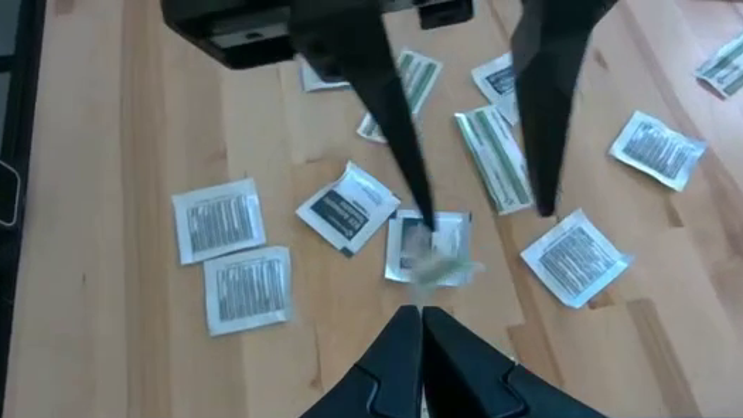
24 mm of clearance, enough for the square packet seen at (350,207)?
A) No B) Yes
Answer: A
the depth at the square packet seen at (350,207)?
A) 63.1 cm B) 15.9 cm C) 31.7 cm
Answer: C
